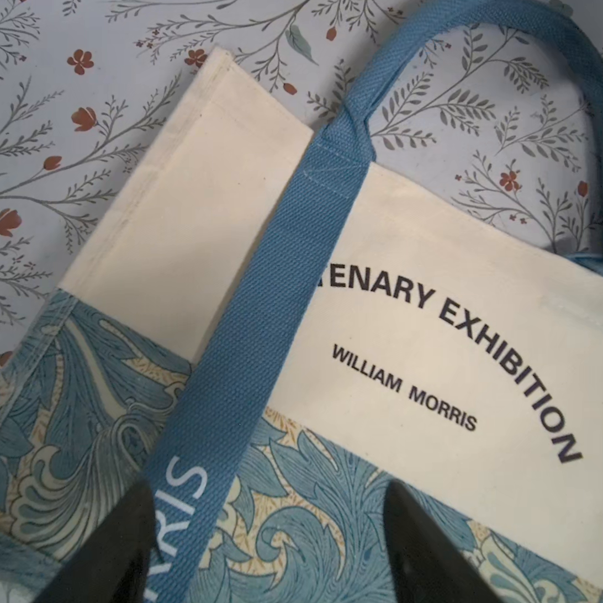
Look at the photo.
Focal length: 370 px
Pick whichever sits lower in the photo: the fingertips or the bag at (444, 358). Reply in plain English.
In the photo, the fingertips appear lower than the bag at (444, 358).

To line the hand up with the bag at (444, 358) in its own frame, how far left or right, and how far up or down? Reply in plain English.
To center the bag at (444, 358) on the tool axis, the gripper moves 0.092 m to the right and 0.029 m down.

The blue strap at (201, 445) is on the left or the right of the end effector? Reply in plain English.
Should be left.

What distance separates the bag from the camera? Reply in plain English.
Maybe 0.192 m.

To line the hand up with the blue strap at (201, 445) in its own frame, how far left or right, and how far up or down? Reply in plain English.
Shift 0.028 m to the left and 0.043 m down.

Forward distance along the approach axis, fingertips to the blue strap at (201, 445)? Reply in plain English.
Approx. 0.055 m.

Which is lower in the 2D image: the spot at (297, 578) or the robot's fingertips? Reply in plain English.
The spot at (297, 578) is lower in the 2D image.

